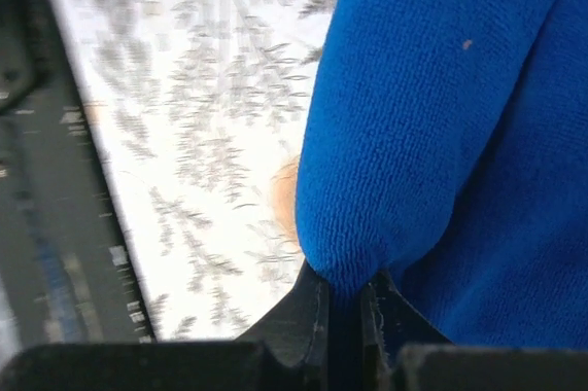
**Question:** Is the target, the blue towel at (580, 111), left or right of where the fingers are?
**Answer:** right

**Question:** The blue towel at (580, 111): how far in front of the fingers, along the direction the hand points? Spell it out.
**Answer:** two centimetres

